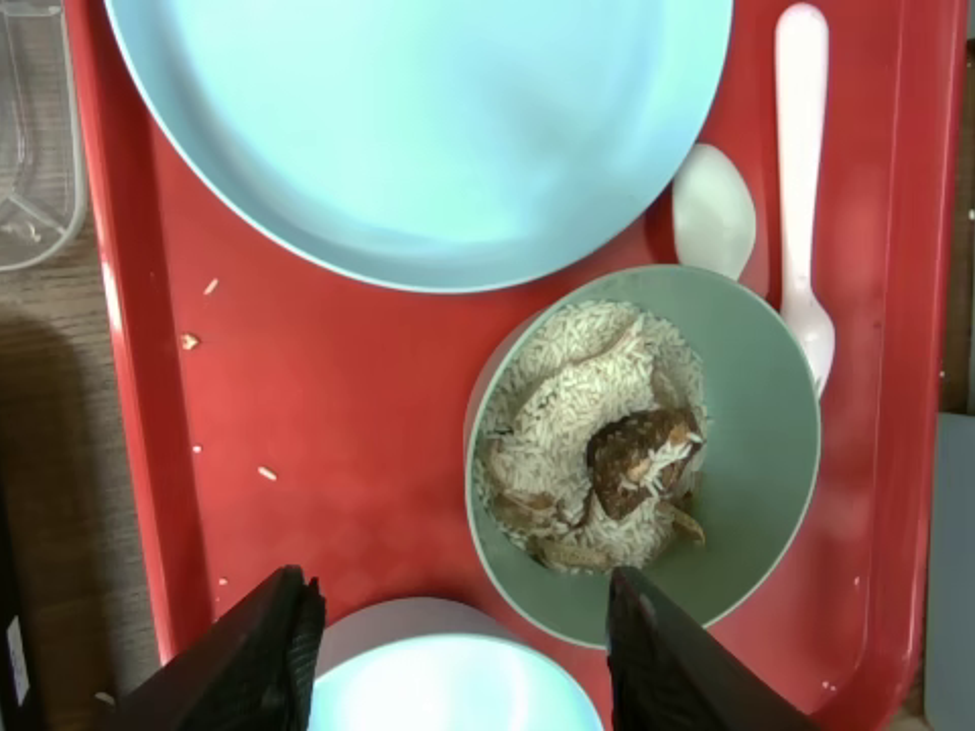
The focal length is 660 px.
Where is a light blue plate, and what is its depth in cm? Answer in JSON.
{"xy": [443, 139], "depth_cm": 21.2}
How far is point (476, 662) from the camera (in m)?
0.238
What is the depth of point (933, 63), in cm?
24.8
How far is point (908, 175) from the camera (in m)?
0.259
